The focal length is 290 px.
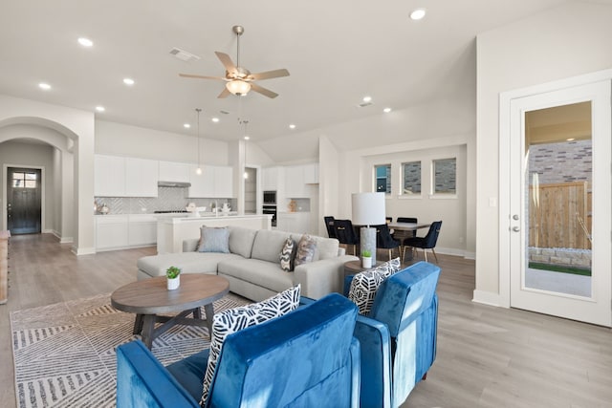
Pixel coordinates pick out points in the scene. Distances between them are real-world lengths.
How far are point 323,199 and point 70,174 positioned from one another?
6.99 m

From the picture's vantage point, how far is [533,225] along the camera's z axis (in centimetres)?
318

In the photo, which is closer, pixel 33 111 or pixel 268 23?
pixel 268 23

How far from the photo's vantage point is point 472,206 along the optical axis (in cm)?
589

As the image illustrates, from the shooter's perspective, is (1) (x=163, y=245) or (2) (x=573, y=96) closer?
(2) (x=573, y=96)

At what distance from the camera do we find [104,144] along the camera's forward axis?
7137mm

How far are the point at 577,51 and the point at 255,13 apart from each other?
3.25 meters

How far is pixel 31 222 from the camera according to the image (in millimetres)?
9711

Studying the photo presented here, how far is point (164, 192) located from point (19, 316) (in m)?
5.60

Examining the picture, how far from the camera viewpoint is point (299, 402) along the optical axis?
3.41 feet

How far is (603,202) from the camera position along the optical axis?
2818mm

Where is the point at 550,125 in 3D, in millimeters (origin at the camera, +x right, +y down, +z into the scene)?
(2597, -834, 3117)

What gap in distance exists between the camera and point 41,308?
318 centimetres

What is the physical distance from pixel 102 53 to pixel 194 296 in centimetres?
357

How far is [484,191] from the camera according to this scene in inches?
137

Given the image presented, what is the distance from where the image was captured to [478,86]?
3.50m

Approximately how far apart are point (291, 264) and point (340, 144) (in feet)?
17.4

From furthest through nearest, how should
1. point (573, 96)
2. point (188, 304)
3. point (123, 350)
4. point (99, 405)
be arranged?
1. point (573, 96)
2. point (188, 304)
3. point (99, 405)
4. point (123, 350)

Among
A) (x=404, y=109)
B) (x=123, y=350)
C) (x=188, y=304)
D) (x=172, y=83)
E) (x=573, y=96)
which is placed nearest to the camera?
(x=123, y=350)

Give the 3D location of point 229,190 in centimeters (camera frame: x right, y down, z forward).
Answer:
(-238, -42, 920)

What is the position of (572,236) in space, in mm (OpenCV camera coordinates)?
(2728, 333, 3004)

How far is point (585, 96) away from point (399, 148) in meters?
4.12

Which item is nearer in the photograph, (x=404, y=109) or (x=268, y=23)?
(x=268, y=23)
